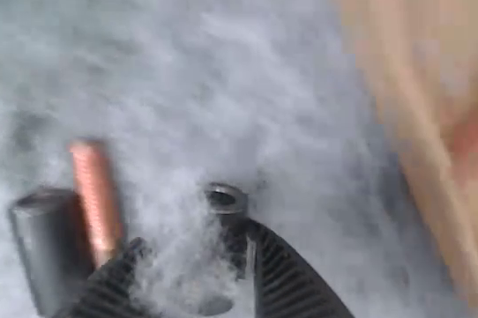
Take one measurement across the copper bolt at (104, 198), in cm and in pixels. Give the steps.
Actual span: about 1.1 cm
Endpoints: (81, 205), (119, 195)
Span in the image = sqrt((119 - 81)^2 + (205 - 195)^2) = 39 px
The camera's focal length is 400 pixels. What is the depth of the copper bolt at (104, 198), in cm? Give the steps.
Distance = focal length * actual span / span in the image = 400 * 1.1 / 39 = 11.3 cm
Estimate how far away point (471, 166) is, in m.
0.126
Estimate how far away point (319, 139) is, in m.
0.121
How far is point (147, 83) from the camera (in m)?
0.114
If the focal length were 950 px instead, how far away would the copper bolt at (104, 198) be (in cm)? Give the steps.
Distance = focal length * actual span / span in the image = 950 * 1.1 / 39 = 26.8 cm
